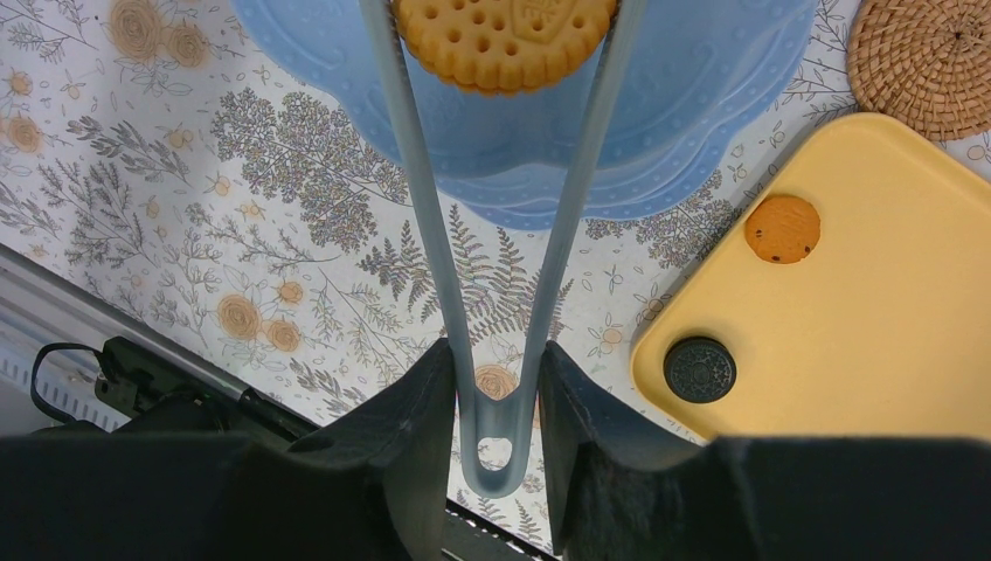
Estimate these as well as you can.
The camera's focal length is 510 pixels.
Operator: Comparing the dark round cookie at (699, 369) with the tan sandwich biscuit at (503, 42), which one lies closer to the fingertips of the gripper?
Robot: The tan sandwich biscuit
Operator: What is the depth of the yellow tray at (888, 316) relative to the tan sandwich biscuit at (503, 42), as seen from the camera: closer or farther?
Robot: Farther
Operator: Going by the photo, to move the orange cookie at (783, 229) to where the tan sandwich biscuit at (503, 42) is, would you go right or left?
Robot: Left
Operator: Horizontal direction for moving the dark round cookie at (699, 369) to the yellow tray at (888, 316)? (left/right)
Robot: Right
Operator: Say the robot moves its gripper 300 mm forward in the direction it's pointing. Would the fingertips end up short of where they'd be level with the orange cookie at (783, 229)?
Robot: Nope
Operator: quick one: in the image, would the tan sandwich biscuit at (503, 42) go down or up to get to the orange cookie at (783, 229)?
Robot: Down
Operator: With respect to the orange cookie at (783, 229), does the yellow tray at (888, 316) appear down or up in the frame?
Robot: Down
